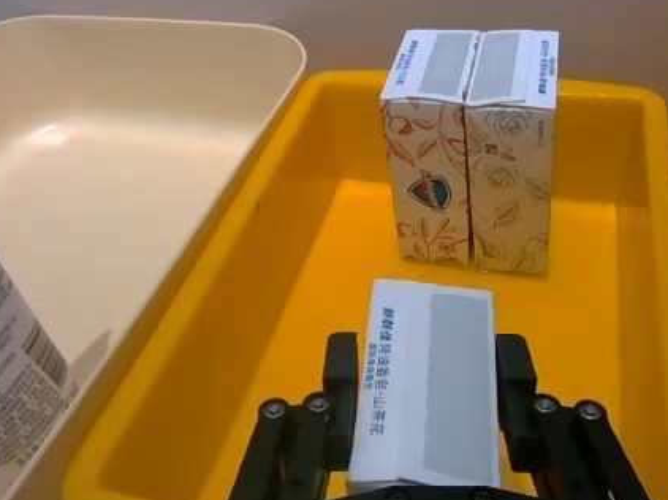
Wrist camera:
Question: The small yellow tray near (220, 345) or the small whitish carton near (429, 390), farther from camera?
Answer: The small yellow tray.

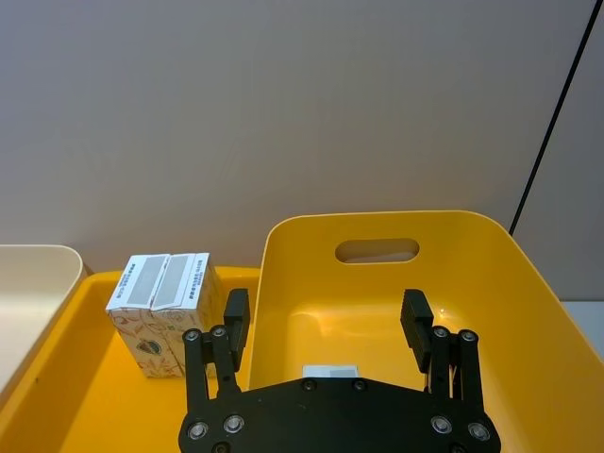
Question: The deep yellow bin near (491, 274) or the surface at (387, 439), farther from camera?
Answer: The deep yellow bin near (491, 274).

